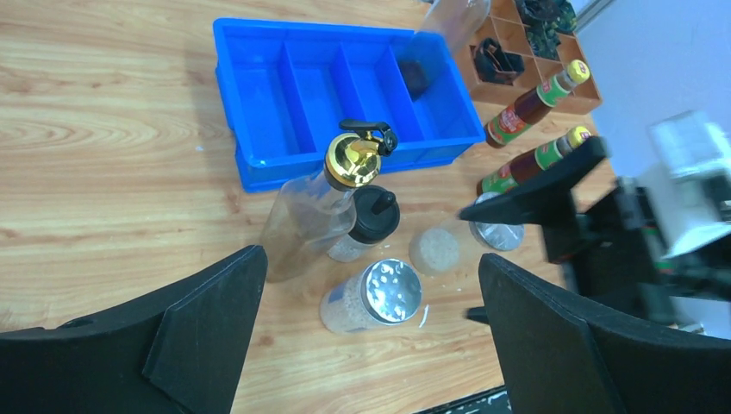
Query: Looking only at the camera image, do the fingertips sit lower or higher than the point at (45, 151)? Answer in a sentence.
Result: The fingertips are lower in the camera image.
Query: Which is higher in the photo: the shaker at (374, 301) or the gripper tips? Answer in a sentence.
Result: The gripper tips are higher in the photo.
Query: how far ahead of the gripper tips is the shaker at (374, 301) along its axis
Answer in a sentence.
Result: In the gripper's forward direction, the gap from the tips to the shaker at (374, 301) measures 6.6 centimetres.
